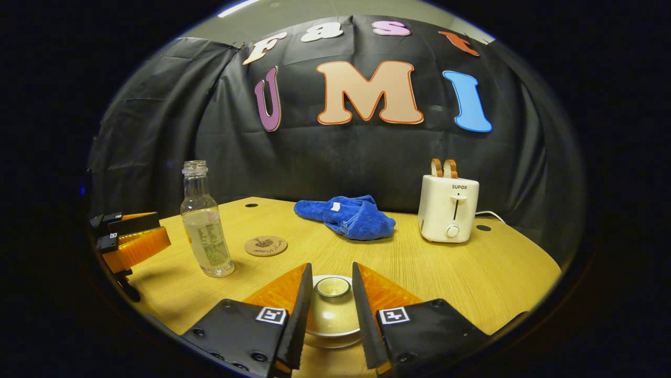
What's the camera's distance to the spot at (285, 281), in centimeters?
Around 10.7 centimeters.
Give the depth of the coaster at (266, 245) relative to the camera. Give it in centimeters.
31.7 centimeters.
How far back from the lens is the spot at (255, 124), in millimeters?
Somewhere near 659 millimeters.
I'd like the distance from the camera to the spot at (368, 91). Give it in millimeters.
It's roughly 516 millimeters from the lens.
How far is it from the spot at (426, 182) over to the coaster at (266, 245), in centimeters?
Somewhere around 43.6 centimeters.
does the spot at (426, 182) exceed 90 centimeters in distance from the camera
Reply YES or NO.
NO.
